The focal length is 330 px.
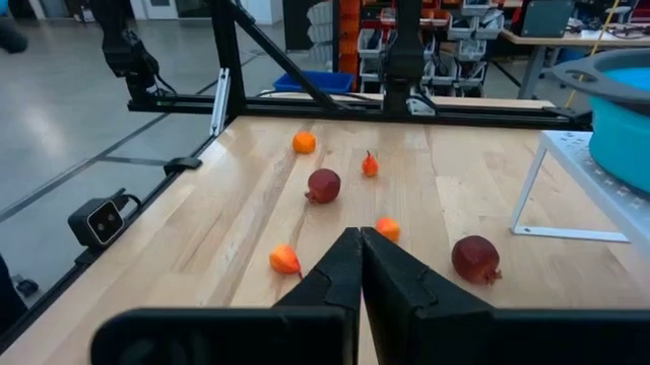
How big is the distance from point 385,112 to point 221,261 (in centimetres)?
47.9

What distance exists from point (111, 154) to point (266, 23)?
3.375m

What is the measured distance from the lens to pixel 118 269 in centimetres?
37.9

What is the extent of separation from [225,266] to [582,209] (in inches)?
19.14

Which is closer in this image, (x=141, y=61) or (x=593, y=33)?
(x=141, y=61)

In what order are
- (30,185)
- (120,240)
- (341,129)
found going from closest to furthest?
(120,240) → (341,129) → (30,185)

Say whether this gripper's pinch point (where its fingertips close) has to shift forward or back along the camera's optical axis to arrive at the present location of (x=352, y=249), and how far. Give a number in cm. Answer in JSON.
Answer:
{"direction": "back", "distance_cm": 2.3}

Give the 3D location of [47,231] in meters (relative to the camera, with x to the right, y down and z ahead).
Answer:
(-1.471, 0.252, 1.722)

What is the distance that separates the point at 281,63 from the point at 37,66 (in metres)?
5.618

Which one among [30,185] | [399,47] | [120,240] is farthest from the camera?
[30,185]

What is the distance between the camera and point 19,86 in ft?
12.465

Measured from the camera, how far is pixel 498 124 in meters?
0.691

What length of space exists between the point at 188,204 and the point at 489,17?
2.194 metres

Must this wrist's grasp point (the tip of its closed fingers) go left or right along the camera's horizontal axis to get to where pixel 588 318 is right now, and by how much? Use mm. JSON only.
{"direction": "right", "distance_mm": 17}

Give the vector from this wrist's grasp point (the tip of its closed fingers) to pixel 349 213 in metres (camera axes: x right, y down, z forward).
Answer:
(0.022, 0.023, 0.350)

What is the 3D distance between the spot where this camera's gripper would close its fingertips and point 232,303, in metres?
0.274

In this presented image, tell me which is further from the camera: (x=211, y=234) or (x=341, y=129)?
(x=341, y=129)

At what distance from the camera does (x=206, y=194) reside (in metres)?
0.505

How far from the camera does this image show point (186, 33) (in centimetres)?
497.1

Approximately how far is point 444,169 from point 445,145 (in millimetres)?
92

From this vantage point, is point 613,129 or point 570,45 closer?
point 613,129

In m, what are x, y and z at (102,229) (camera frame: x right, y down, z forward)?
(-0.272, 0.056, 0.397)

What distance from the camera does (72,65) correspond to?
14.752 feet

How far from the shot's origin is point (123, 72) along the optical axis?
73.7 centimetres

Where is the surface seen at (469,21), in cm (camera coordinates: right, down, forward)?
(88.1, -99.9, 201.7)

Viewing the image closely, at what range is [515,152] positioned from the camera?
1.968 feet

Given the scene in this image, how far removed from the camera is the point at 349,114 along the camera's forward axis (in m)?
0.730
